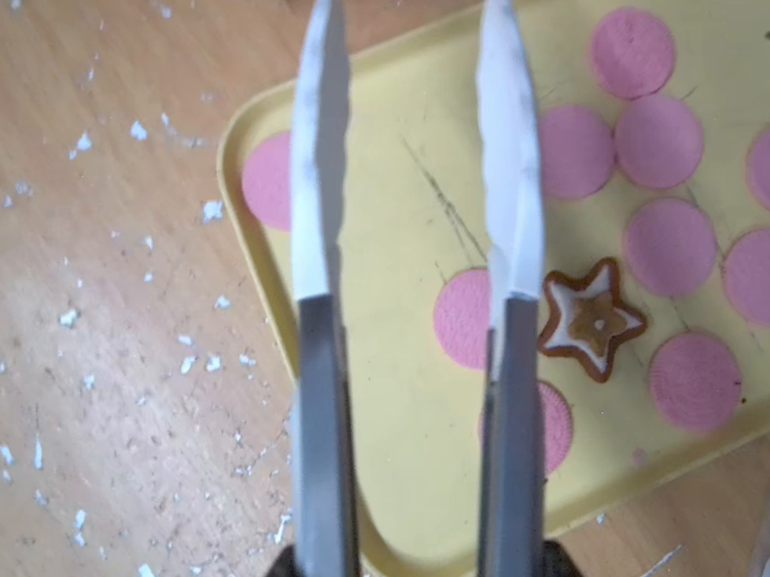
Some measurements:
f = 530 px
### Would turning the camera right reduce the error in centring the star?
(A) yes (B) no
A

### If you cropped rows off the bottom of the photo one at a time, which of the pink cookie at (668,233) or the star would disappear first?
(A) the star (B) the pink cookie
A

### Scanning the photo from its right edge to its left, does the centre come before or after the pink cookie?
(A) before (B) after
B

